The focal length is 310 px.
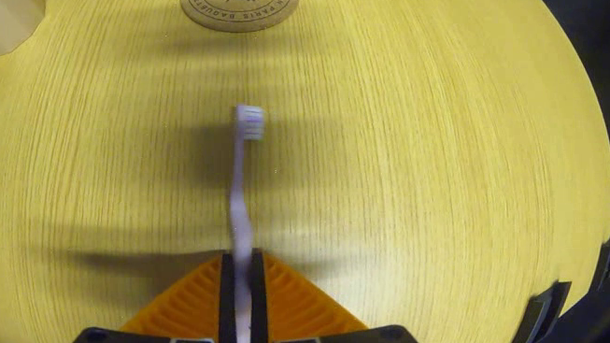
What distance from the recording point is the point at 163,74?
164mm

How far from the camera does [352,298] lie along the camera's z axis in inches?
6.31

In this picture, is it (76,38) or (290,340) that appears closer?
(290,340)

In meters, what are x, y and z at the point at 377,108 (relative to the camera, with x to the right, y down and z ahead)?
(0.048, -0.043, 0.186)

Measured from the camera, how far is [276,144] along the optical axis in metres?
0.17

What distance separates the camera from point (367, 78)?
0.19 meters

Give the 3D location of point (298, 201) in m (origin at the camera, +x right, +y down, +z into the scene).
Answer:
(-0.003, 0.019, 0.165)

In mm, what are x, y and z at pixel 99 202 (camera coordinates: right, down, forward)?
(-114, 24, 142)

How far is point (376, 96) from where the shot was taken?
0.615 feet

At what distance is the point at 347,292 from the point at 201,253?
86 millimetres

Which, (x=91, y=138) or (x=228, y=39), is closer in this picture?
(x=91, y=138)

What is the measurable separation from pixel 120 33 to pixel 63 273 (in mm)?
193

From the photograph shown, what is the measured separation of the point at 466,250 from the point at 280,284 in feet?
0.45

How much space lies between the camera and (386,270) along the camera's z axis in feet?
0.55

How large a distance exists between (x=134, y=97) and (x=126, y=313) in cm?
15.1

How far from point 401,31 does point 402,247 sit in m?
0.18

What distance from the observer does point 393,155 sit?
0.594 ft

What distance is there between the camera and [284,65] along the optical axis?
180mm

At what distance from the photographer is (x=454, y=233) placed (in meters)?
0.18

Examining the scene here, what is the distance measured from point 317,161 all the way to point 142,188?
10.0 cm

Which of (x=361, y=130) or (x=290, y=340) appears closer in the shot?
(x=290, y=340)
